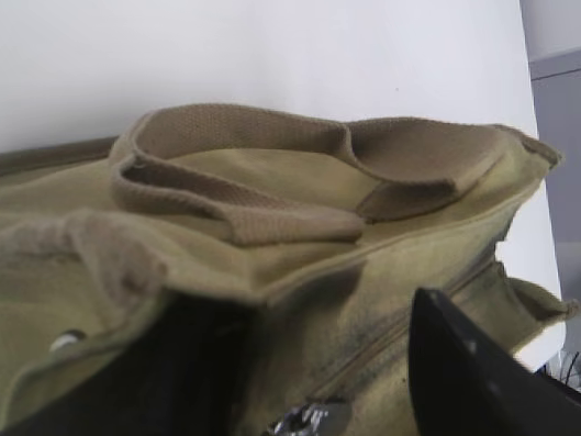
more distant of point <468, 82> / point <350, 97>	Point <468, 82>.
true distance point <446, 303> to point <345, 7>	33 centimetres.
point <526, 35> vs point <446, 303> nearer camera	Point <446, 303>.
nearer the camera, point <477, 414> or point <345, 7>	Point <477, 414>.
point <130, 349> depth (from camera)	9 centimetres.
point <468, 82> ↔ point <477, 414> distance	48 centimetres.
